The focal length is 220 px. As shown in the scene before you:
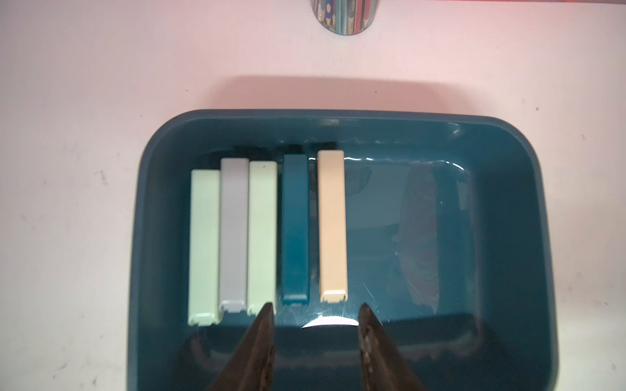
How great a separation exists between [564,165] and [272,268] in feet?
1.248

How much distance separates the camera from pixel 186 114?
184 mm

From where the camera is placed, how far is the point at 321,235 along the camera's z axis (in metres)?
0.221

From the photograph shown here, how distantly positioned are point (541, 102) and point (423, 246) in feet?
0.791

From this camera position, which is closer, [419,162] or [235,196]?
[235,196]

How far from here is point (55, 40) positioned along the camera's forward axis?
0.248m

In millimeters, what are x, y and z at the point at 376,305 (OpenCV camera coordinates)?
(72, 120, 249)

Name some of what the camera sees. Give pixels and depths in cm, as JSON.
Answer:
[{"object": "storage box", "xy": [338, 115], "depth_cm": 19.4}, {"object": "blue block", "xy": [295, 230], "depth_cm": 22.1}]

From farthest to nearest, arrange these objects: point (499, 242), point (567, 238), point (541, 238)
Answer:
point (567, 238) → point (499, 242) → point (541, 238)

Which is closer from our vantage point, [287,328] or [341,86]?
[287,328]

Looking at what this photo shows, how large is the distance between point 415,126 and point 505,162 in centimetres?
10.8

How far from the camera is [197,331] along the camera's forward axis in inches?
9.09

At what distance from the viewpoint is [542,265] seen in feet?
0.668

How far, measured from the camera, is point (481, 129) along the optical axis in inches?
8.07

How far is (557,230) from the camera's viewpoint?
27.0cm

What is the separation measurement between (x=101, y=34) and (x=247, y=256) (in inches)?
11.59

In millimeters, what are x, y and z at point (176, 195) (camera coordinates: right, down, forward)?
(-131, 3, 210)

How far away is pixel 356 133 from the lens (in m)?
0.215
